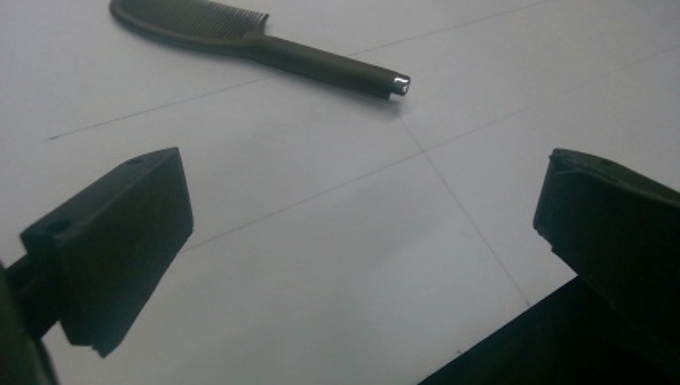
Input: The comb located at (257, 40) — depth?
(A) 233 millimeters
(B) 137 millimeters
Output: A
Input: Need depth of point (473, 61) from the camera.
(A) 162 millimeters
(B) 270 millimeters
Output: B
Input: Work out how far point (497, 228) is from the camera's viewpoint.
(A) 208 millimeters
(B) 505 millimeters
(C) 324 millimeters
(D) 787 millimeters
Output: A
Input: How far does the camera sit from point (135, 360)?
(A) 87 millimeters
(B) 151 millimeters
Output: B
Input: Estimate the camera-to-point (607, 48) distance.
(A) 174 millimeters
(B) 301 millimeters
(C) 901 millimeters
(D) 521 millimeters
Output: B
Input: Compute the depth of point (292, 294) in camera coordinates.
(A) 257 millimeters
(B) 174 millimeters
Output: B
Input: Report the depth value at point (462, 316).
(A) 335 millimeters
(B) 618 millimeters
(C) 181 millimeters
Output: C
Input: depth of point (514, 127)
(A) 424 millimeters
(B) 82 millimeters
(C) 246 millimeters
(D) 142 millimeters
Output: C
